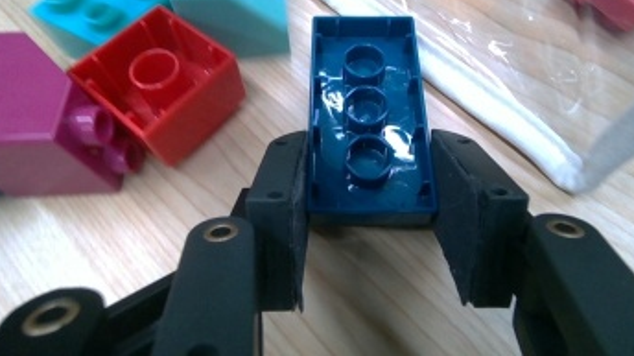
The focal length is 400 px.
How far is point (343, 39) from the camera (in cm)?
11.6
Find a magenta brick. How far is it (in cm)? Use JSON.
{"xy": [34, 139], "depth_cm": 8.5}
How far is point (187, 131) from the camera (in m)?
0.11
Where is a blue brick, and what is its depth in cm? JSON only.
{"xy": [371, 189], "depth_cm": 8.9}
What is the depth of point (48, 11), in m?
0.12
